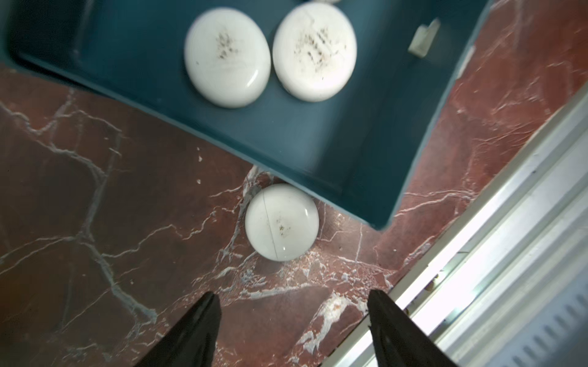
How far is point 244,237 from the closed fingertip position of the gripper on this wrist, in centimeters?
7.0

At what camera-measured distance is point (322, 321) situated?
6.40 inches

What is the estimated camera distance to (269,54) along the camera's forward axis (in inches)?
5.36

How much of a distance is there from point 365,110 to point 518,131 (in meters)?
0.113

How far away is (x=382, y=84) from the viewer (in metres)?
0.141

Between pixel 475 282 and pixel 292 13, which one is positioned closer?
pixel 292 13

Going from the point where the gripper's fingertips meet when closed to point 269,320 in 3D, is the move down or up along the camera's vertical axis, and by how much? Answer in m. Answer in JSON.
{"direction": "down", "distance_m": 0.051}

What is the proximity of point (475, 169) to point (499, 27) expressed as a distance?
0.091 metres

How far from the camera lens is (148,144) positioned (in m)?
0.145

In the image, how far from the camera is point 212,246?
0.506 ft

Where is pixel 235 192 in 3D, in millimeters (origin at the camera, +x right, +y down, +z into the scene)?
(-42, 7, 150)

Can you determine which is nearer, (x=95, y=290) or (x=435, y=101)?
(x=435, y=101)

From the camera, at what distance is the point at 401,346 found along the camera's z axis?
0.068 meters

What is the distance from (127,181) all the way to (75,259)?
71 mm

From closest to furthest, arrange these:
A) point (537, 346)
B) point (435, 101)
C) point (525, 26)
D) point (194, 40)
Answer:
1. point (435, 101)
2. point (194, 40)
3. point (525, 26)
4. point (537, 346)

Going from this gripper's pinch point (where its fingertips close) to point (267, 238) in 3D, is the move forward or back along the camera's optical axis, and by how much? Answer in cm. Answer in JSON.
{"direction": "forward", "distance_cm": 3.8}

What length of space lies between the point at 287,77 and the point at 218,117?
0.053m

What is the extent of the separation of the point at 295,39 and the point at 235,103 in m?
0.049

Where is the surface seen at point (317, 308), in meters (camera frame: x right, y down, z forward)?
(0.019, 0.093, 0.161)

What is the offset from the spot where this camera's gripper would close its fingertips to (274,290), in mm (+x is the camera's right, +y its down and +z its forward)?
(-15, 28, 64)

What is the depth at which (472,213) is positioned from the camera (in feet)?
0.507

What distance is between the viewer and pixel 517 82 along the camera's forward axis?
144mm

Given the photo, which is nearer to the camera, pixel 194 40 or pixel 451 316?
pixel 194 40

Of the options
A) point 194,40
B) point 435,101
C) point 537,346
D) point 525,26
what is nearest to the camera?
point 435,101

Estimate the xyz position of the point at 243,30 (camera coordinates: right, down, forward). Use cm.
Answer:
(-2.9, -8.1, 11.7)

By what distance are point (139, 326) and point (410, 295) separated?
213 mm

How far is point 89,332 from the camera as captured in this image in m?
0.161
